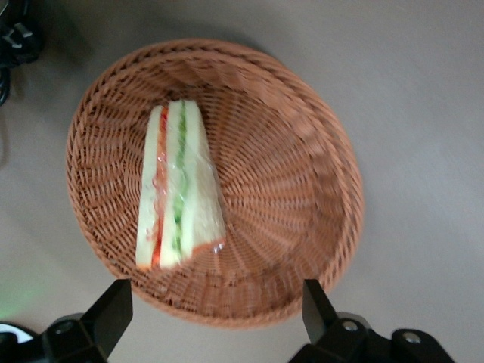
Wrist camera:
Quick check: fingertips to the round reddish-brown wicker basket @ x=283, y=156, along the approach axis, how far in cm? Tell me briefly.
Something like 13.0 centimeters.
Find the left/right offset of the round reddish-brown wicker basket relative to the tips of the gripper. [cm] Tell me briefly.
5.0 centimeters right, more or less.
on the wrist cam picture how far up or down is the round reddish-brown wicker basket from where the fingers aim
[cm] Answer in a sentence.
Jog 5.9 centimeters up.
